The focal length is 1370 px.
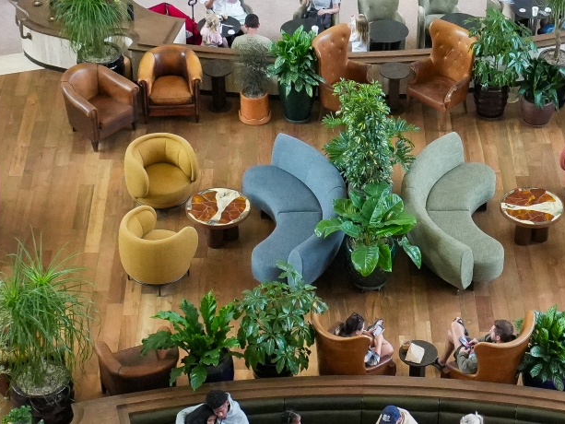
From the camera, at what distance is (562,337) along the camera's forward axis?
8839mm

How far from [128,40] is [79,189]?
1.85 meters

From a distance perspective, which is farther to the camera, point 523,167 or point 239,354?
point 523,167

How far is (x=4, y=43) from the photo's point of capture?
14.3 m

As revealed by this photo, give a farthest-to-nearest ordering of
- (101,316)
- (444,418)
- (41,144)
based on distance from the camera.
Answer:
1. (41,144)
2. (101,316)
3. (444,418)

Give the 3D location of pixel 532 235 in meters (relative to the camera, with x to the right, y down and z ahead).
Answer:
(2.01, 0.19, 10.92)

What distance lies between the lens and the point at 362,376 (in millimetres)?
8981

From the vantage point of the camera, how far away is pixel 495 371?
8.98 m

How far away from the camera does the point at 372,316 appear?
1027 cm

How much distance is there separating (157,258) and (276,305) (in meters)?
1.55

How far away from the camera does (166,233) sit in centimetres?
1033

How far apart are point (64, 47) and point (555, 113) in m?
4.73

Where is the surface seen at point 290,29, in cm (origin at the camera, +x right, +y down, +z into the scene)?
(9, -179, 1350)

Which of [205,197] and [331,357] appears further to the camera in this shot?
[205,197]

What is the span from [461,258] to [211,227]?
2.06 metres

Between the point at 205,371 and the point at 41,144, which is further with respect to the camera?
the point at 41,144

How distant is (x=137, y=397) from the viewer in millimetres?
8815

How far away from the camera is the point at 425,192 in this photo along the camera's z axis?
10.8 meters

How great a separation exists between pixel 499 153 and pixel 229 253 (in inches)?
111

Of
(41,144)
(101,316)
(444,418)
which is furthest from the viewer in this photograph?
(41,144)

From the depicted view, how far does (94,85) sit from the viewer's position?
40.9ft

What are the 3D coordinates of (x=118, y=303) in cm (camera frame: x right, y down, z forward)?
(-122, 69, 1041)

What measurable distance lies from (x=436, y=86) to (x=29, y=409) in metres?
5.49
